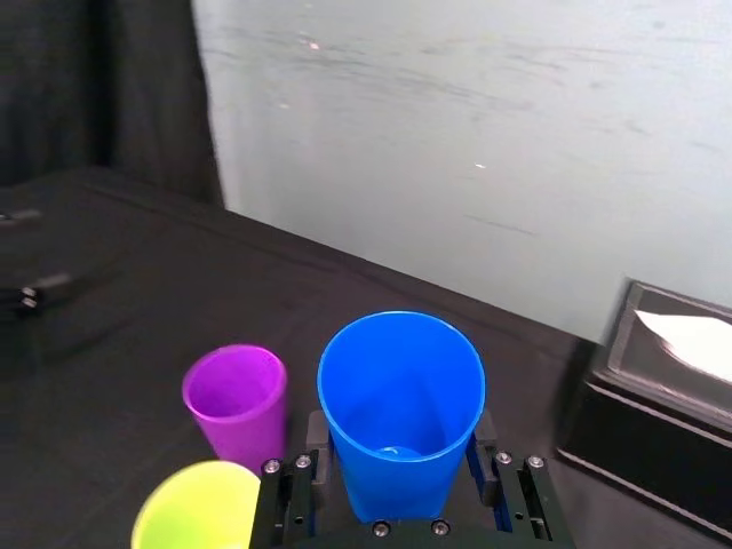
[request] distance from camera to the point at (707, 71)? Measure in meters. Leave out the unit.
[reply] 0.491
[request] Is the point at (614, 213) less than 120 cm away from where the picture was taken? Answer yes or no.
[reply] Yes.
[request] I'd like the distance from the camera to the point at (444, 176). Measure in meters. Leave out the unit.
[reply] 0.740
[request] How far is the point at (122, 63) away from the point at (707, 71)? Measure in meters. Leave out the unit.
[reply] 0.861
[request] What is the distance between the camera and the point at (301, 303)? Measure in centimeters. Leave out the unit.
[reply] 48.8
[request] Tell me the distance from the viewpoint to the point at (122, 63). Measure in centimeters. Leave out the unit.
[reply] 77.4
